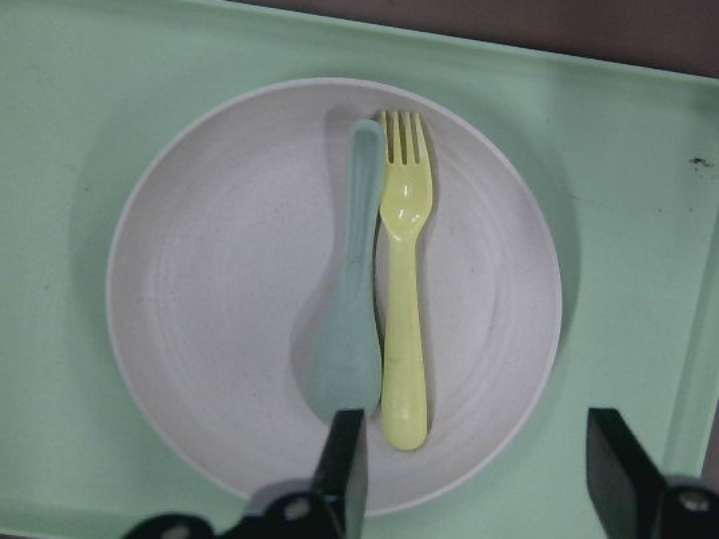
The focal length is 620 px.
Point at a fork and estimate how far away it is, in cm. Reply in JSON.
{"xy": [407, 191], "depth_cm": 28.5}
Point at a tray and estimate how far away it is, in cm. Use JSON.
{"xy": [644, 164], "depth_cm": 29.7}
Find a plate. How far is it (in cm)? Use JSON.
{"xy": [223, 268], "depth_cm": 29.4}
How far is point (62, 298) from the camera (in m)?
0.295
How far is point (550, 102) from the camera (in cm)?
29.1
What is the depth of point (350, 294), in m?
0.293
